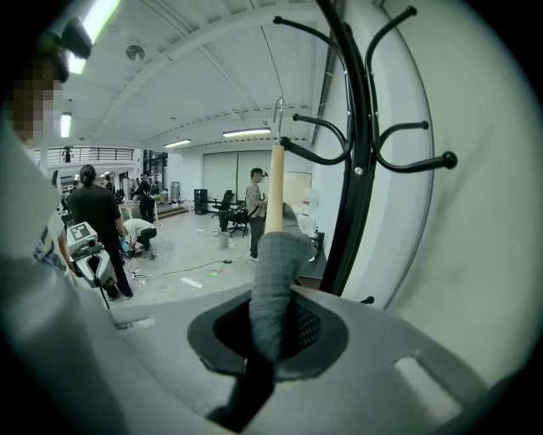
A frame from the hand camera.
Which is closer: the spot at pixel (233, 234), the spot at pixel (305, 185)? spot at pixel (233, 234)
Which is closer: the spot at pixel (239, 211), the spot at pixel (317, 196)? spot at pixel (317, 196)
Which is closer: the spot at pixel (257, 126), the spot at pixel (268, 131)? spot at pixel (268, 131)
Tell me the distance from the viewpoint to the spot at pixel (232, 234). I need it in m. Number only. 3.17
